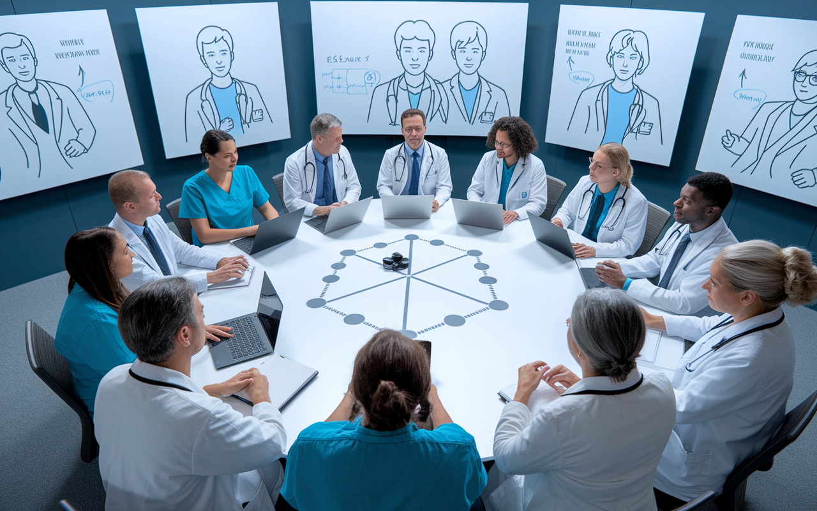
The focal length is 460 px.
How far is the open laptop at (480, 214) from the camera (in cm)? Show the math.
Opposite edges: (454, 211), (503, 217)
Real size ~ 32.9 cm
Size in the image = sqrt((503 - 454)**2 + (217 - 211)**2) = 49 px
Distance from the camera = focal length * real size / size in the image = 460 * 32.9 / 49 = 308.9 cm
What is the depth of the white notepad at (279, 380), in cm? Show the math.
Opposite edges: (233, 395), (317, 372)
Real size ~ 33.6 cm
Size in the image = sqrt((317 - 233)**2 + (395 - 372)**2) = 87 px
Distance from the camera = focal length * real size / size in the image = 460 * 33.6 / 87 = 177.7 cm
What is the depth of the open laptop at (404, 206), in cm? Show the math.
Opposite edges: (382, 207), (432, 206)
Real size ~ 34.9 cm
Size in the image = sqrt((432 - 382)**2 + (207 - 206)**2) = 50 px
Distance from the camera = focal length * real size / size in the image = 460 * 34.9 / 50 = 321.1 cm
